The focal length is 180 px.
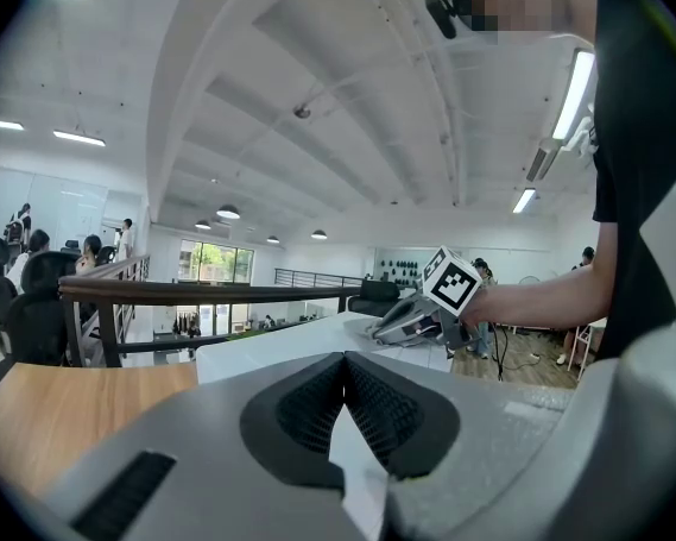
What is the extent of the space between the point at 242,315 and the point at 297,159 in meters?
7.258

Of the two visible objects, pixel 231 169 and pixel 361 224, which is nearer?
pixel 231 169

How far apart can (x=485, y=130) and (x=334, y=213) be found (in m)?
5.031

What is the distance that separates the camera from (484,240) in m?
4.127

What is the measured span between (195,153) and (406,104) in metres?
4.508

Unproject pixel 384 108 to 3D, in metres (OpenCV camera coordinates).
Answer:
(0.671, -2.407, 2.050)

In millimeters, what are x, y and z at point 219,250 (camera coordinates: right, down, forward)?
(-4587, -736, 6248)

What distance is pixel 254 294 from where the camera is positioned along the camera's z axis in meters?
0.902

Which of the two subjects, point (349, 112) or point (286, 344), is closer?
point (286, 344)

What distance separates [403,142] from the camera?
273.6 cm

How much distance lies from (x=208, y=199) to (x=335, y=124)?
5122mm

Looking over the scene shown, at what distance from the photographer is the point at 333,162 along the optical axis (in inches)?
145.54

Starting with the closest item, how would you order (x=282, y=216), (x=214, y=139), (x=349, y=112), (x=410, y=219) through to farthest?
(x=349, y=112) < (x=214, y=139) < (x=410, y=219) < (x=282, y=216)

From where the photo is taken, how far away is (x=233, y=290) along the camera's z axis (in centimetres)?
80.9

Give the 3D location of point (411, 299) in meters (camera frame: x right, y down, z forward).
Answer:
(0.139, 0.055, 0.325)

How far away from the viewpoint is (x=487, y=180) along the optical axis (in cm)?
313.8

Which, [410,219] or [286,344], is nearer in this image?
[286,344]

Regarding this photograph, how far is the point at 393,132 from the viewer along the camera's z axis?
2535 millimetres

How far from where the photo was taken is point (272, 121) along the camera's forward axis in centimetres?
245.6

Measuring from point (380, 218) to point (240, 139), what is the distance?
4.438 meters

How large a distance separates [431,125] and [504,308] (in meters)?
3.311

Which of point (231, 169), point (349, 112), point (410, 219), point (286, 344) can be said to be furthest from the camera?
point (410, 219)

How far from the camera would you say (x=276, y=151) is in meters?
3.390
